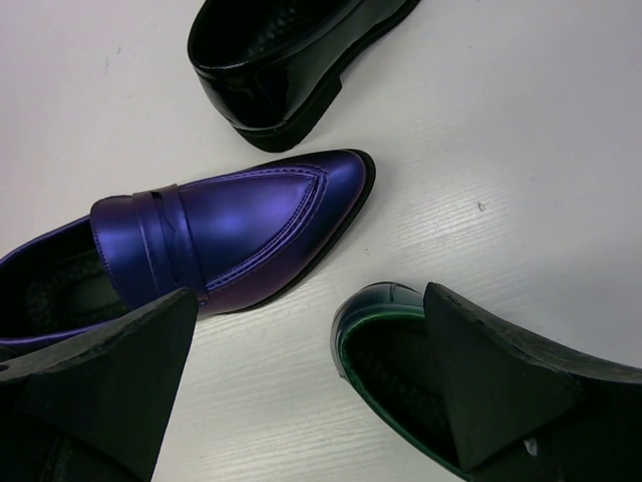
Operator: How much does the wrist need to advance for the fingertips to be even with the purple loafer near <237, 236> (millimetres)? Reply in plain English.
Robot: The forward distance from the fingertips along the gripper's axis to the purple loafer near <237, 236> is 95 millimeters.
Operator: Report the distance the dark shoe near <268, 59> lies ahead of the fingertips along the gripper's heading. Measure in millimetres. Reply in plain English.
Robot: Depth-wise, along the approach, the dark shoe near <268, 59> lies in front of the fingers by 156 millimeters.
